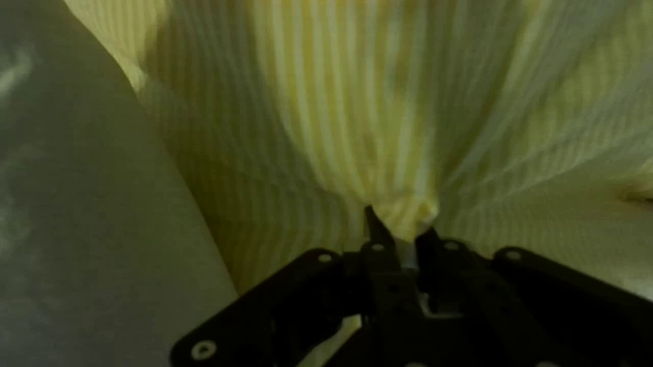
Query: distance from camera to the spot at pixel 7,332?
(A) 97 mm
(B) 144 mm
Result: A
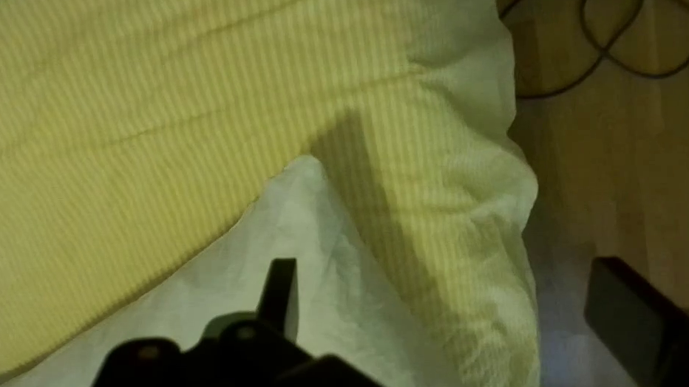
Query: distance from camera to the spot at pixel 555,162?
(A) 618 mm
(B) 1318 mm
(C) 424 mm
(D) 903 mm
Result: B
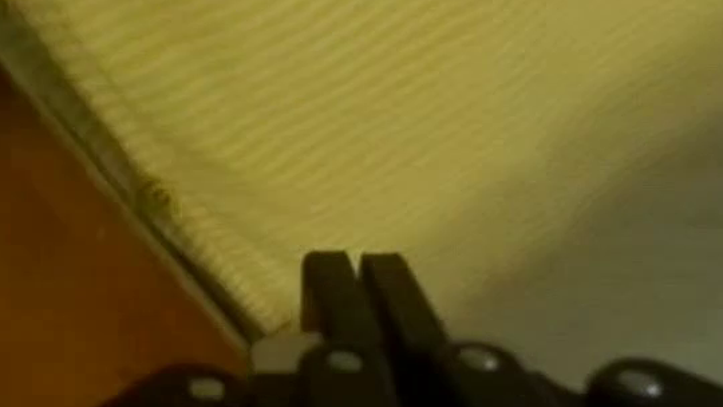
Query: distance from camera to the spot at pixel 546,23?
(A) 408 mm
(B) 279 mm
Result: A
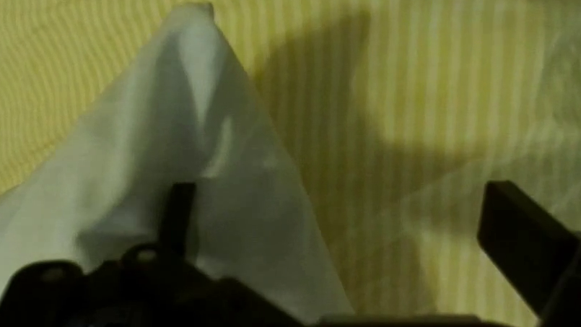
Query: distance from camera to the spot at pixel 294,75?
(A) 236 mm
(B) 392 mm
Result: A
